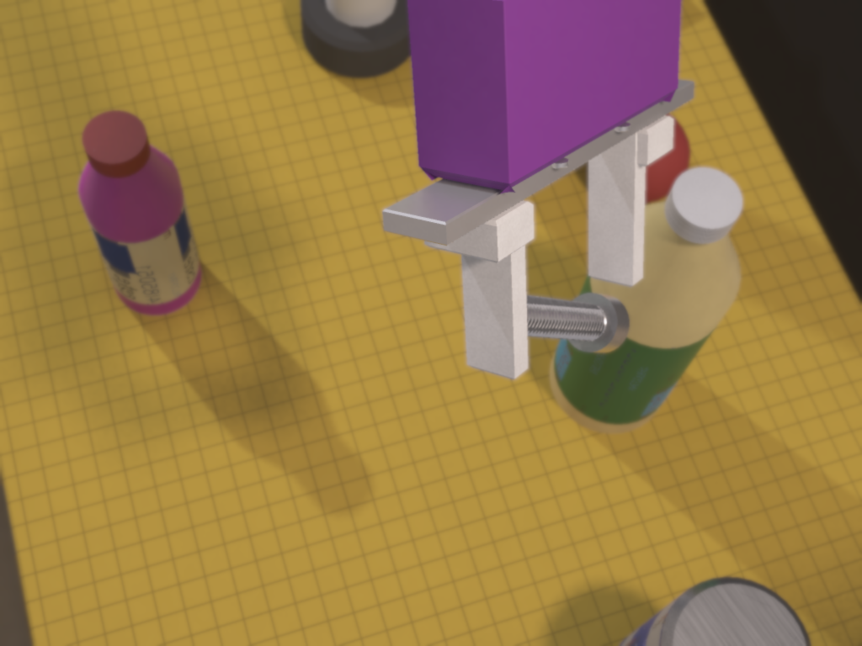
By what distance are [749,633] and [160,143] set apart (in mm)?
448

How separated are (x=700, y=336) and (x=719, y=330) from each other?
152 millimetres

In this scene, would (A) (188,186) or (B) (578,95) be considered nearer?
(B) (578,95)

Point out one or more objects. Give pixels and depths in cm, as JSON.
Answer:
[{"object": "bottle", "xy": [658, 308], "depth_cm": 52.5}]

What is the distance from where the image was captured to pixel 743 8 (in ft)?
4.705

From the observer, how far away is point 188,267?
645mm

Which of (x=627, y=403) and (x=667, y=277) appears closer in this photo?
(x=667, y=277)

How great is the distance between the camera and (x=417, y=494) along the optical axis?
63.6cm

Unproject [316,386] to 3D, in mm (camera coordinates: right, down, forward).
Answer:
(-65, 36, 658)

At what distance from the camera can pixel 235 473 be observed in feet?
2.077

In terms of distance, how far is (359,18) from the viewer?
71.7 centimetres

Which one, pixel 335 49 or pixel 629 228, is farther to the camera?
pixel 335 49

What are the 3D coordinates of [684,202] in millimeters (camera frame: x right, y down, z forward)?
(106, -51, 488)

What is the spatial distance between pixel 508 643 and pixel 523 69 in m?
0.403

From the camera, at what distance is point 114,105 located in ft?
2.386

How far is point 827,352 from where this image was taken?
2.264 ft

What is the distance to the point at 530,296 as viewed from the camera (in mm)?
326
